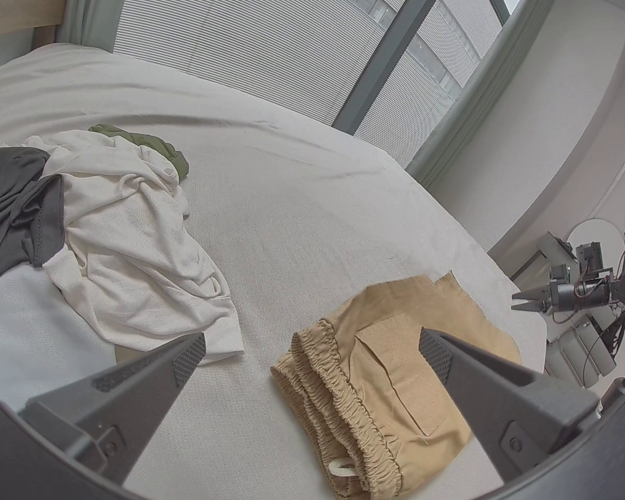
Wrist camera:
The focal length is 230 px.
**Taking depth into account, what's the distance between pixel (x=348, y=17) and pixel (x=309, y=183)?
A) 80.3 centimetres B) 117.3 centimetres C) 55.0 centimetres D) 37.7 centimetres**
B

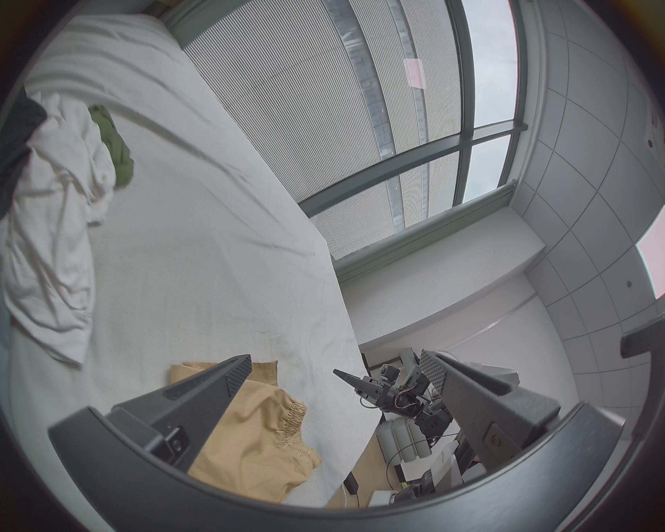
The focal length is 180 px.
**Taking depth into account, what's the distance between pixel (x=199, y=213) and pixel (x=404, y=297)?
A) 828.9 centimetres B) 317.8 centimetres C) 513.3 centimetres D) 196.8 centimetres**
D

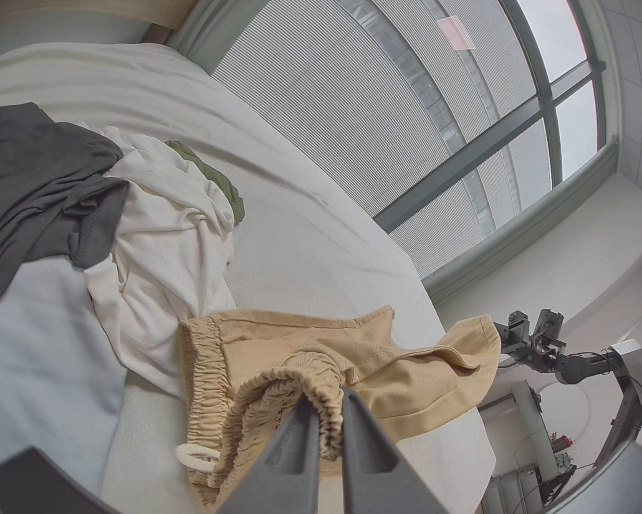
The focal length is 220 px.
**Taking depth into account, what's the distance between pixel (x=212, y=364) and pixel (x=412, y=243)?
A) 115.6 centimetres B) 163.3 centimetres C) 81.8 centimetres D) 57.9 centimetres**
B

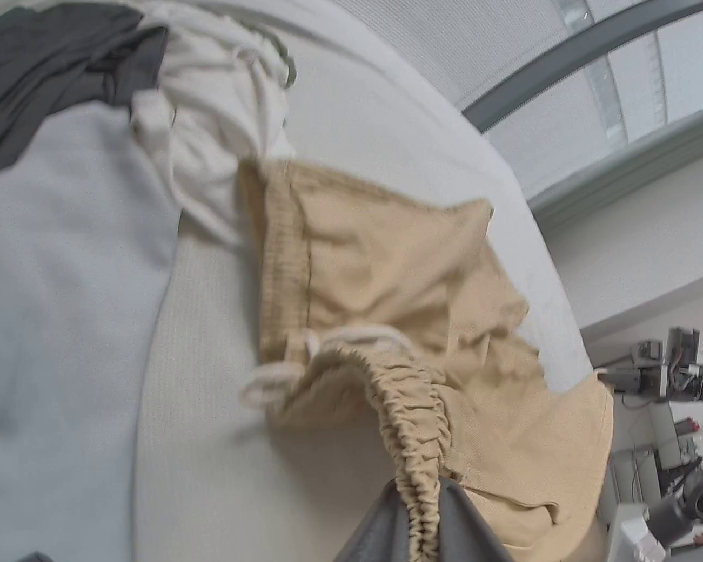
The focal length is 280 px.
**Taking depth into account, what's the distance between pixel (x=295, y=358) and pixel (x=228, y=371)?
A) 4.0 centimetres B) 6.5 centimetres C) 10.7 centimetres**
A

